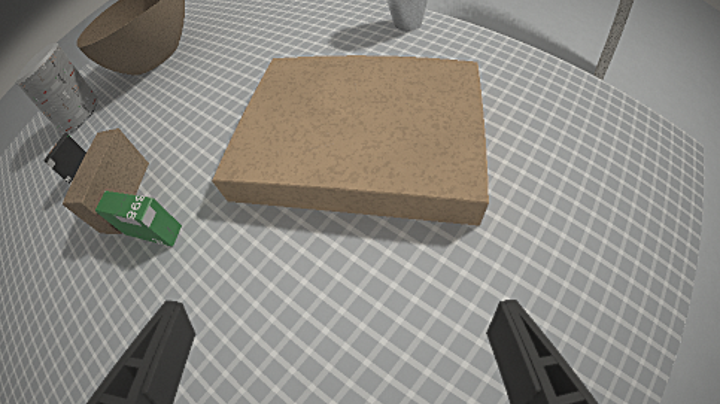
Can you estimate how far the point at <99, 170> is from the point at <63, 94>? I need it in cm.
21 cm
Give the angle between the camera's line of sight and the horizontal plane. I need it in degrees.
58 deg
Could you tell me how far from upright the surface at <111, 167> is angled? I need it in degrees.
0 deg
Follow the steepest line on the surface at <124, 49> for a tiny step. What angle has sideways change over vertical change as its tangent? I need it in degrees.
16 deg
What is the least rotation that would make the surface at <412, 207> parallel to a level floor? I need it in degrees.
90 deg
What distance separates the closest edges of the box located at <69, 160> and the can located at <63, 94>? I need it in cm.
10 cm
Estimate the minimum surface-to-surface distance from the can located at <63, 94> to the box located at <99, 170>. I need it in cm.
16 cm
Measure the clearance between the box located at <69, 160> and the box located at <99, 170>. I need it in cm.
6 cm
